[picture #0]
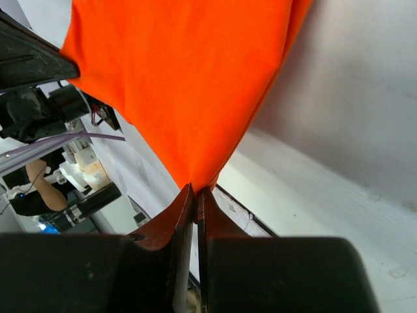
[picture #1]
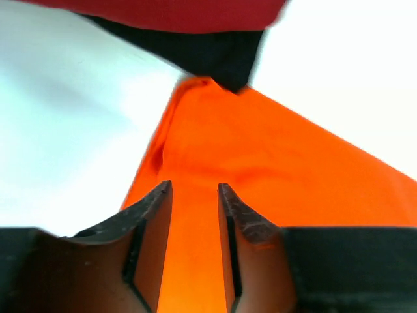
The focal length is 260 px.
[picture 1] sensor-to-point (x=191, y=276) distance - 277 millimetres
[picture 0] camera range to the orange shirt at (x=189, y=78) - 164 millimetres
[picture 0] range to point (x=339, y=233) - 164 millimetres
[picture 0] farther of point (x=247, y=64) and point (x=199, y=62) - point (x=199, y=62)
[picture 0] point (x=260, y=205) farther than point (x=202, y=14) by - 81 millimetres
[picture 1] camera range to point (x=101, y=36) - 188 millimetres
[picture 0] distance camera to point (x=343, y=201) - 147 millimetres
